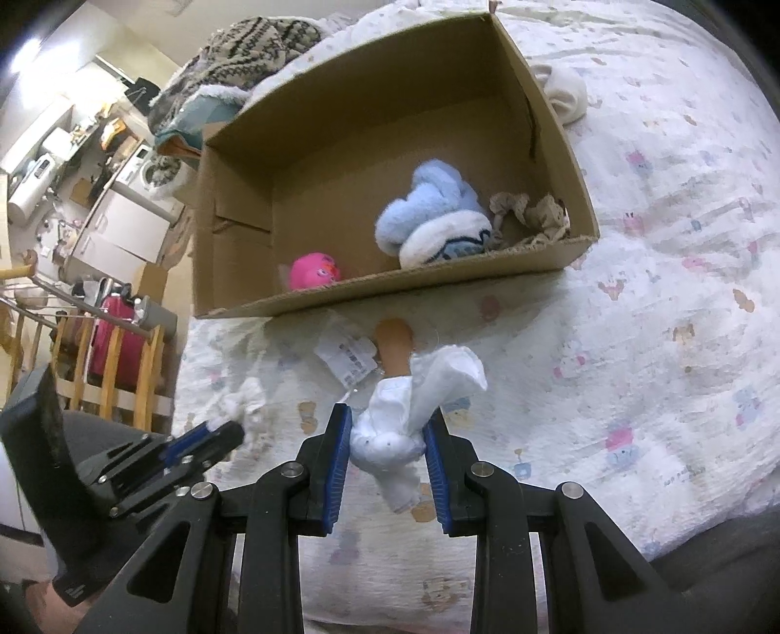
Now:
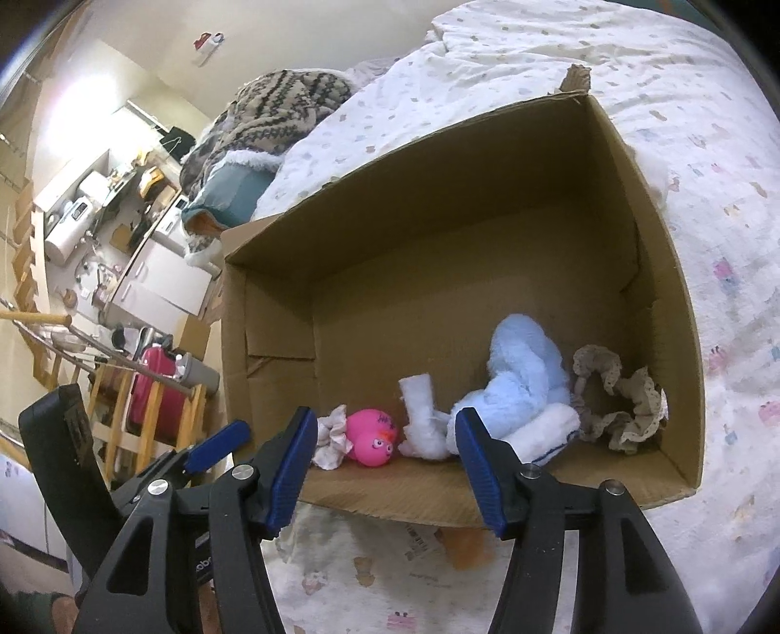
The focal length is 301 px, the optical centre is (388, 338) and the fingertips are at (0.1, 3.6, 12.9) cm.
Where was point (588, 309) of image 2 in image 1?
[501, 169]
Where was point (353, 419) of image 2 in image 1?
[301, 261]
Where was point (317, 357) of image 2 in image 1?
[273, 230]
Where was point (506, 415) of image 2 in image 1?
[422, 204]
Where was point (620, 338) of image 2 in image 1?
[529, 188]
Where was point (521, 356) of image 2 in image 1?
[435, 172]
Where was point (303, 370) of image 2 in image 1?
[260, 238]
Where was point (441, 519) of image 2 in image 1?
[377, 280]
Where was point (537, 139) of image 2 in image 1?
[455, 46]
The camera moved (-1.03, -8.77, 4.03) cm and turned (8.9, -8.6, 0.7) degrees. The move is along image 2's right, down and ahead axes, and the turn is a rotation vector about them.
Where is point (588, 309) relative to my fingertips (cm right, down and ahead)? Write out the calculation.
Match in image 1: (501, 169)
Lens distortion: too large to triangulate
Estimated depth: about 16.6 cm
Right of the camera: about 13.2 cm
Down from the camera: about -1.9 cm
From the fingertips = (right, down, depth) - fingertips = (13.2, -1.9, 16.6) - (0.1, 3.6, 12.9) = (13.1, -5.5, 3.7) cm
Would the fingertips close on that exact spot? no
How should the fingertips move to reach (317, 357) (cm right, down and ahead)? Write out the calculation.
Match in image 1: (273, 230)
Lens distortion: too large to triangulate
Estimated depth: about 29.0 cm
Right of the camera: about -7.0 cm
Down from the camera: about 1.9 cm
From the fingertips = (right, down, depth) - fingertips = (-7.0, 1.9, 29.0) - (0.1, 3.6, 12.9) = (-7.1, -1.7, 16.1) cm
Would the fingertips close on that exact spot? no
